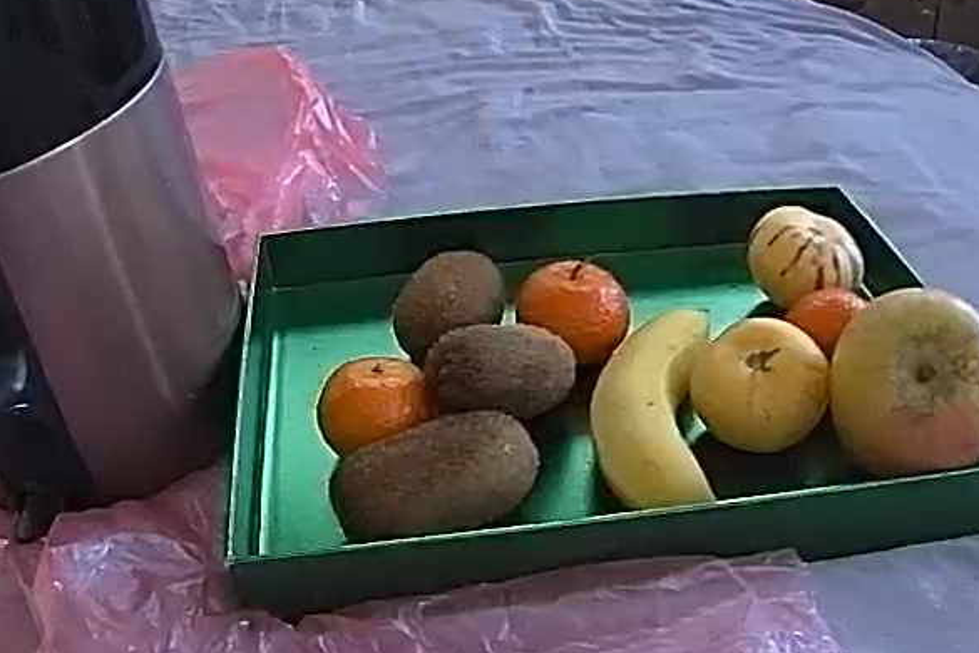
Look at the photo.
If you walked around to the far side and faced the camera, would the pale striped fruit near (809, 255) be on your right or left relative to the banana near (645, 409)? left
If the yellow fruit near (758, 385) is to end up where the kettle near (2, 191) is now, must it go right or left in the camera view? left
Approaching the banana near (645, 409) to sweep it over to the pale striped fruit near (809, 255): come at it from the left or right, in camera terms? left
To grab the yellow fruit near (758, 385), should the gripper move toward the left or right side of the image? right
